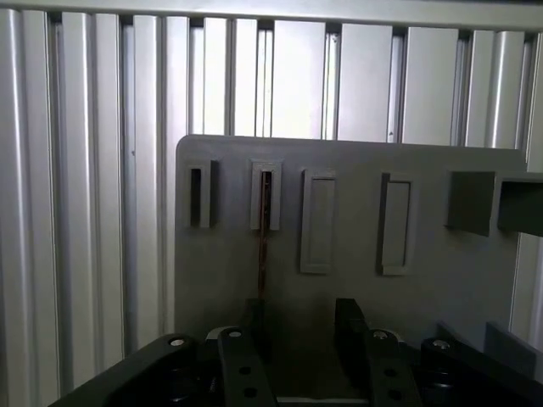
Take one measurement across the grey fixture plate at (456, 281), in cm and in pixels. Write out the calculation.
Actual span ~ 20.6 cm
Edges: (175, 262), (514, 276)
Span in pixels = sqrt((514 - 175)**2 + (276 - 262)**2) = 339 px
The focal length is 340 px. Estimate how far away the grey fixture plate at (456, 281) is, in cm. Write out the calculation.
Distance = focal length * actual span / span in pixels = 340 * 20.6 / 339 = 20.7 cm
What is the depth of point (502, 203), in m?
0.197
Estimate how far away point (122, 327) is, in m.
0.205
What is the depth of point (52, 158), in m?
0.195
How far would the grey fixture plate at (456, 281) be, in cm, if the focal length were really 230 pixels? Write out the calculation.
Distance = focal length * actual span / span in pixels = 230 * 20.6 / 339 = 14.0 cm
